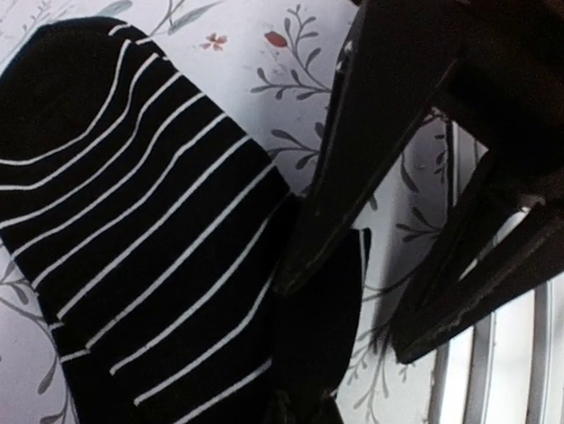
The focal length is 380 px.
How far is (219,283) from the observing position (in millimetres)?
105

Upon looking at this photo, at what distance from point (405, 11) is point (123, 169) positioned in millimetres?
93

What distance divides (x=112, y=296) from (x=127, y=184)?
0.113ft

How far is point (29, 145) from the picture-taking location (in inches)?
4.45

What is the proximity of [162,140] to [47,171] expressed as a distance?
0.042 metres

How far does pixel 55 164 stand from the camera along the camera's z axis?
112 mm

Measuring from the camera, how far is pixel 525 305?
120mm

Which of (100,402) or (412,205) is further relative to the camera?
(412,205)

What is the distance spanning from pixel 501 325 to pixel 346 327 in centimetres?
6.1

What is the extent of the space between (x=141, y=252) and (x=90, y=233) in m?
0.018

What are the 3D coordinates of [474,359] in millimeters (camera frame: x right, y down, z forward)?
(66, 51, 112)

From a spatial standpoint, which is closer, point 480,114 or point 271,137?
point 480,114

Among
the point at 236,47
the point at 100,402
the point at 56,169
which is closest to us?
the point at 100,402

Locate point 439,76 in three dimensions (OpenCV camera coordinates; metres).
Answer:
(0.029, -0.025, 0.063)

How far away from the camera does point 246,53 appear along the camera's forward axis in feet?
0.472

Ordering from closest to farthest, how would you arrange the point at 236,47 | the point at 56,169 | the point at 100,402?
the point at 100,402 → the point at 56,169 → the point at 236,47

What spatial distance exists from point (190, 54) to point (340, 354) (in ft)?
0.401

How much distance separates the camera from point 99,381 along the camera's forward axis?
0.093m

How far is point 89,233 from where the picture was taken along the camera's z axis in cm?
10.6

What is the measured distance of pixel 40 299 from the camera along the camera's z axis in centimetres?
9.9

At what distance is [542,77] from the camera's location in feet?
0.193

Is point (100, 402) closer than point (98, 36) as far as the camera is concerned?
Yes

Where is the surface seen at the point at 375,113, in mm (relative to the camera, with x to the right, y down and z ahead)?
(18, -19, 69)
